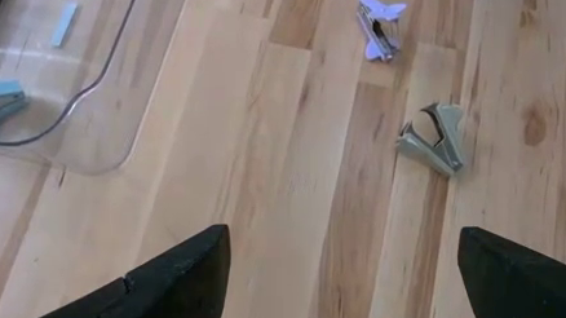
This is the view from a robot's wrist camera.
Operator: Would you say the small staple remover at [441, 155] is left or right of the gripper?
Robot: Right, that's it.
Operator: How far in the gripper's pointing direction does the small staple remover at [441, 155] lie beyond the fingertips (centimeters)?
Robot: About 21.7 cm along the axis.
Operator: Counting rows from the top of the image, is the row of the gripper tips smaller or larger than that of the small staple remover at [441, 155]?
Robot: The row number is larger for the gripper tips.
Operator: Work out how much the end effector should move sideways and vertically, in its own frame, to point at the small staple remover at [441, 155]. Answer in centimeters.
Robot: Shift 9.1 cm right and 3.7 cm down.
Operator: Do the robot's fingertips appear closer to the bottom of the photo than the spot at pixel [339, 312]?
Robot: No.
